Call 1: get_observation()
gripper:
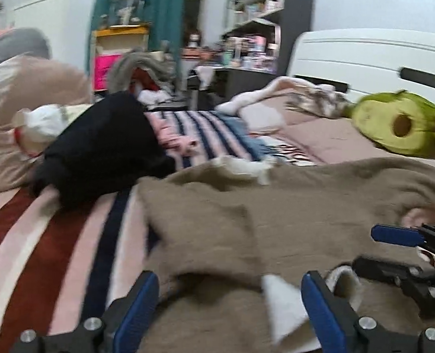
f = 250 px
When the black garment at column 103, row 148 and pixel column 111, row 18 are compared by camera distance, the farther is pixel column 111, row 18.
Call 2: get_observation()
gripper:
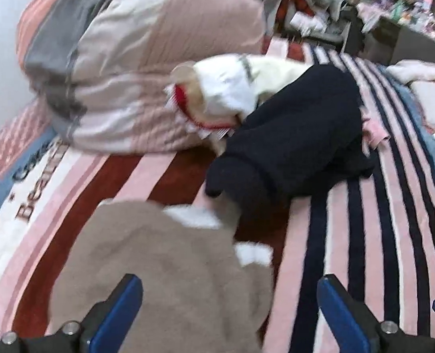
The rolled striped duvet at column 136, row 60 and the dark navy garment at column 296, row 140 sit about 32 cm from each other.
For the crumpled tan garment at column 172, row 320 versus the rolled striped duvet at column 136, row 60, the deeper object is the rolled striped duvet.
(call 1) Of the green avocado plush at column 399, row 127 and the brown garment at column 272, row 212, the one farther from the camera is the green avocado plush.
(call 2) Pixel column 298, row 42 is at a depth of 159 cm.
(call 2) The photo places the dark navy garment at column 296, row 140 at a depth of 31 cm.
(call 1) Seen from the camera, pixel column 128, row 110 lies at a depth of 49 cm.
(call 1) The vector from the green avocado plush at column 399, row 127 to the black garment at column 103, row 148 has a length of 85 cm.
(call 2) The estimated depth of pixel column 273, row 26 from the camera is 161 cm.
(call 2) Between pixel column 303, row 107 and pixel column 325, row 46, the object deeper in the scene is pixel column 325, row 46.
